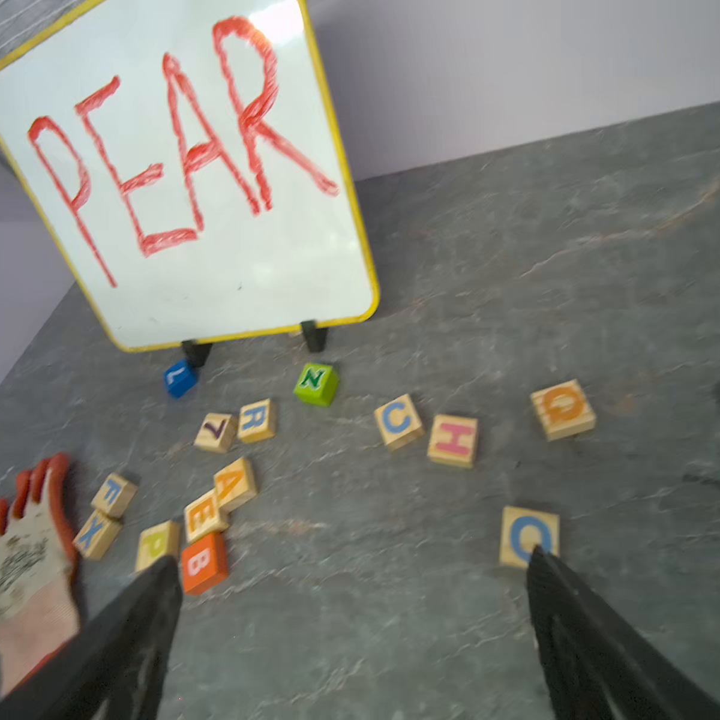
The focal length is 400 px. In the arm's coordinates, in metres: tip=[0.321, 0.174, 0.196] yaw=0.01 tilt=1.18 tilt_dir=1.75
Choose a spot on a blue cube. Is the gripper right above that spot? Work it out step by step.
Blue cube: at (179, 376)
Spot straight below the gripper: (478, 652)
Error right in the picture ≈ -0.266 m
Error up in the picture ≈ 0.230 m
Picture right, in the arm's axes = (cos(yaw), sin(yaw)) = (cos(0.01), sin(0.01)) = (1.000, 0.010)
Picture up, in the arm's axes = (-sin(yaw), cos(yaw)) = (-0.010, 1.000)
Move = error right × picture right + error up × picture up = -0.266 × (1.000, 0.010) + 0.230 × (-0.010, 1.000) = (-0.268, 0.227) m
New position = tip + move = (0.321, 0.174) + (-0.268, 0.227) = (0.053, 0.401) m
Length of the move = √((-0.268)² + 0.227²) = 0.351 m
Lined up (within 0.02 m)? 0.351 ≥ 0.02, so no
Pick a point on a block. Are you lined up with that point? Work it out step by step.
Block: at (527, 526)
Spot straight below the gripper: (478, 652)
Error right in the picture ≈ 0.042 m
Error up in the picture ≈ 0.056 m
Picture right, in the arm's axes = (cos(yaw), sin(yaw)) = (cos(0.01), sin(0.01)) = (1.000, 0.010)
Picture up, in the arm's axes = (-sin(yaw), cos(yaw)) = (-0.010, 1.000)
Move = error right × picture right + error up × picture up = 0.042 × (1.000, 0.010) + 0.056 × (-0.010, 1.000) = (0.041, 0.056) m
New position = tip + move = (0.321, 0.174) + (0.041, 0.056) = (0.362, 0.230) m
Length of the move = √(0.041² + 0.056²) = 0.069 m
Lined up (within 0.02 m)? 0.069 ≥ 0.02, so no
